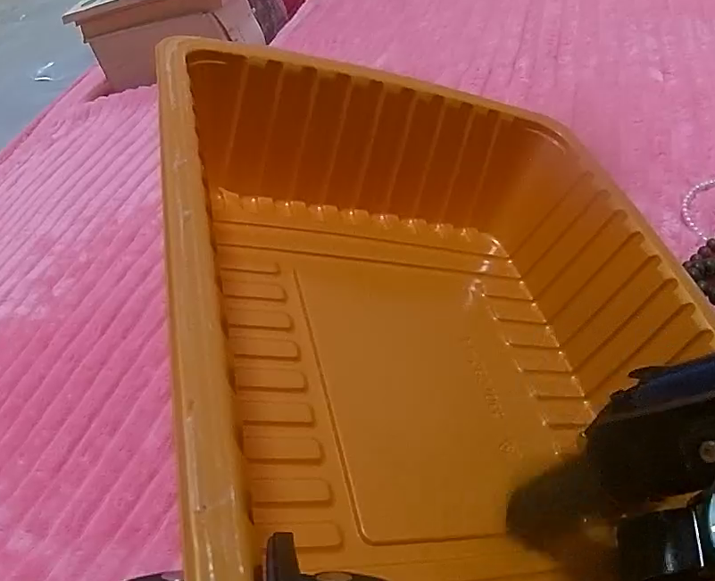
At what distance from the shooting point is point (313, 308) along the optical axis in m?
0.26

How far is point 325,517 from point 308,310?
0.290 ft

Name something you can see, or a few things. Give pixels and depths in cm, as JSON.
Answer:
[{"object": "orange plastic tray", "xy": [189, 319], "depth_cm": 14.8}]

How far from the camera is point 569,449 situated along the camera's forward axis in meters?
0.24

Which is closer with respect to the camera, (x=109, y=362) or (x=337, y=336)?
(x=337, y=336)

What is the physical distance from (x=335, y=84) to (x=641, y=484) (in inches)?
7.74

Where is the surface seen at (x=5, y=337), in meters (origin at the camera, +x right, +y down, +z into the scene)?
(-0.221, 0.025, 0.378)

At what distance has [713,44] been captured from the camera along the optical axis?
1.592 ft

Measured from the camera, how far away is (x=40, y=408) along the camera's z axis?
0.33 m

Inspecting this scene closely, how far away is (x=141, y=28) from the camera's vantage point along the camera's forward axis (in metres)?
0.57

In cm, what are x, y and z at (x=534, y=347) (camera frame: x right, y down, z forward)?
(7.9, 2.3, 28.7)

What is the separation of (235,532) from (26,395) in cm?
27.9

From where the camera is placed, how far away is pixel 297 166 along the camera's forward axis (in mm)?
290

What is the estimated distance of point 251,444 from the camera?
0.654 ft

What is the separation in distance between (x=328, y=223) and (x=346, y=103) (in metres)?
0.06

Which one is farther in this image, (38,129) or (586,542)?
(38,129)

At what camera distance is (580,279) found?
295mm

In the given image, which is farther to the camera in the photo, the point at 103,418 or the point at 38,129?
the point at 38,129
